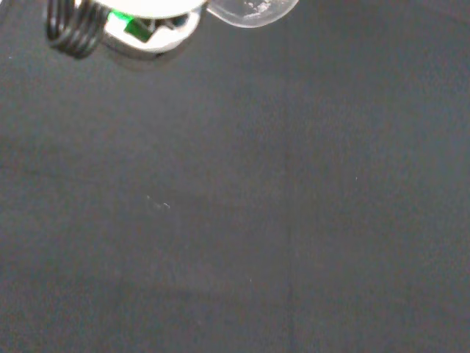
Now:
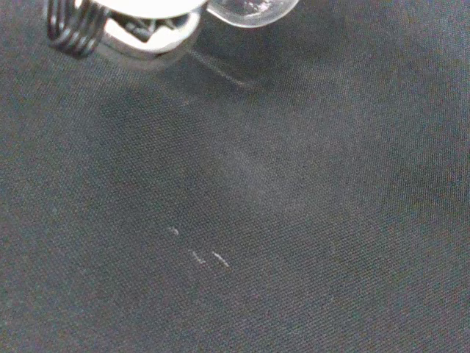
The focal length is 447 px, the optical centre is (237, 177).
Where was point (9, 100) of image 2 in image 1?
[77, 154]
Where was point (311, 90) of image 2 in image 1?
[197, 138]
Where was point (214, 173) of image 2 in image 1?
[162, 174]
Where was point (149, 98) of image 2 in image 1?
[131, 148]
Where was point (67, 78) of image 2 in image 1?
[97, 143]
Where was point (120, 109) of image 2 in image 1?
[120, 154]
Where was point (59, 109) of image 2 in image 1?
[96, 156]
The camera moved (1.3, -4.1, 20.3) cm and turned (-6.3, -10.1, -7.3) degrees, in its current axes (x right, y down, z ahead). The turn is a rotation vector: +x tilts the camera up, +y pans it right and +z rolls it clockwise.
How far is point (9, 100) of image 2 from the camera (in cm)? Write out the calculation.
In image 1: (77, 154)
Lens distortion: small
Corrected for the turn = (77, 154) rotated by (6.3, 10.1, 7.3) degrees = (167, 92)
Shift in x = 167 - 9 = 158 px
Pixels from centre = 167 - 237 = -70 px
Depth = (focal length * move right - pixels from centre * move ahead) / shift = (447 * 1.3 - (-70) * 20.3) / 158 = (581.1 - (-1421)) / 158 = 2002.1 / 158 = 12.7 cm
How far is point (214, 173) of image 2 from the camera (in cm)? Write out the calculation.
In image 1: (162, 174)
Lens distortion: small
Corrected for the turn = (162, 174) rotated by (6.3, 10.1, 7.3) degrees = (245, 121)
Shift in y = 121 - 173 = -52 px
Pixels from centre = 121 - 177 = -56 px
Depth = (focal length * move down - pixels from centre * move ahead) / shift = (447 * (-4.1) - (-56) * 20.3) / (-52) = (-1832.7 - (-1136.8)) / (-52) = -695.9 / (-52) = 13.4 cm
